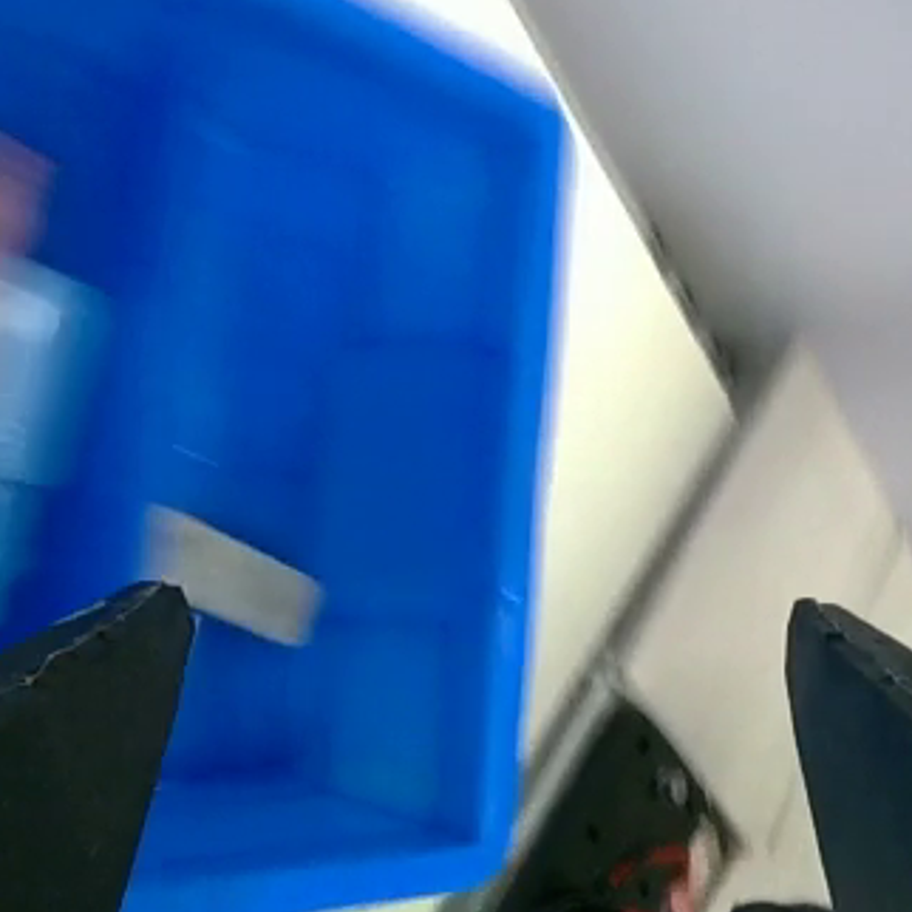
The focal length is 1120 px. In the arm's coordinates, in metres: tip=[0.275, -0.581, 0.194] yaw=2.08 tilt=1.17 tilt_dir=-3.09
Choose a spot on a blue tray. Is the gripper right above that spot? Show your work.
Blue tray: at (307, 202)
Spot straight below the gripper: (6, 604)
Error right in the picture ≈ 0.079 m
Error up in the picture ≈ 0.117 m
Picture right, in the arm's axes = (cos(yaw), sin(yaw)) = (cos(2.08), sin(2.08)) = (-0.487, 0.873)
Picture up, in the arm's axes = (-sin(yaw), cos(yaw)) = (-0.873, -0.487)
Move = error right · picture right + error up · picture up = 0.079 · (-0.487, 0.873) + 0.117 · (-0.873, -0.487) = (-0.141, 0.012) m
Target = tip + move = (0.275, -0.581) + (-0.141, 0.012) = (0.134, -0.569) m
Distance to move = √((-0.141)² + 0.012²) = 0.142 m
Lined up (within 0.02 m)? 0.142 ≥ 0.02, so no
